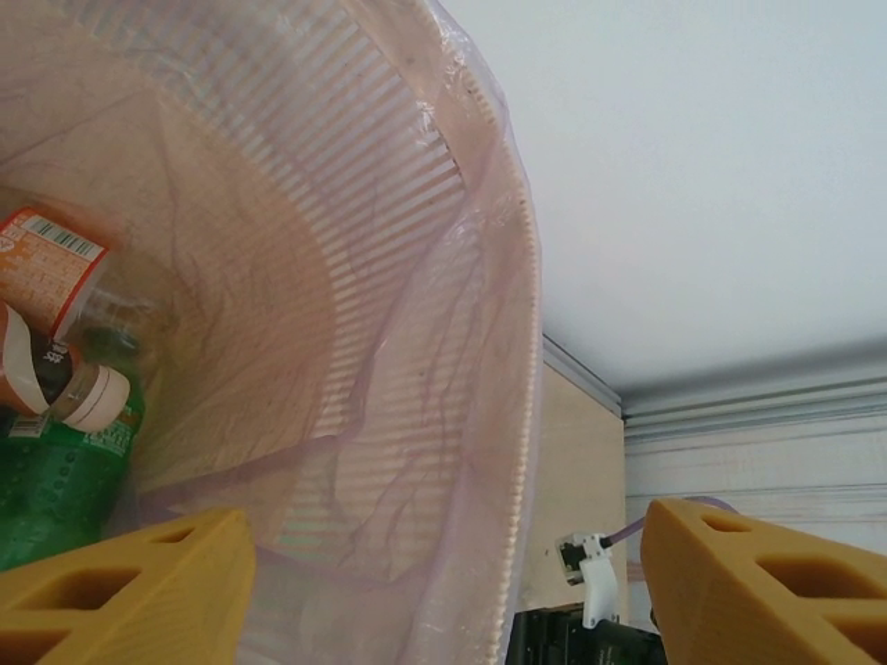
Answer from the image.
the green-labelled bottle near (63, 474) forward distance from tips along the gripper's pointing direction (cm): 13.8
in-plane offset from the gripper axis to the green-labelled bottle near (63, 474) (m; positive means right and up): -0.190, -0.111
